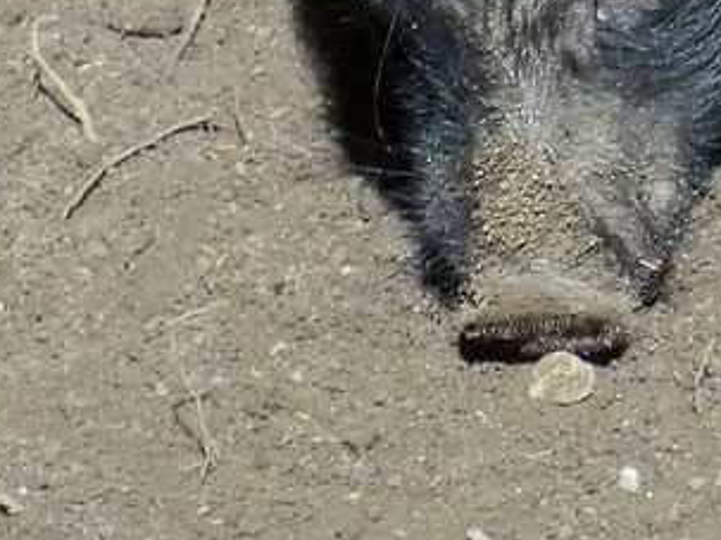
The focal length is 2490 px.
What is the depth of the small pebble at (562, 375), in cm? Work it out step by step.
Endpoints: (529, 382), (596, 382)
Physical span: about 11.4 cm
Span in pixels = 596 - 529 = 67 px
Depth = focal length * physical span / span in pixels = 2490 * 11.4 / 67 = 423.7 cm
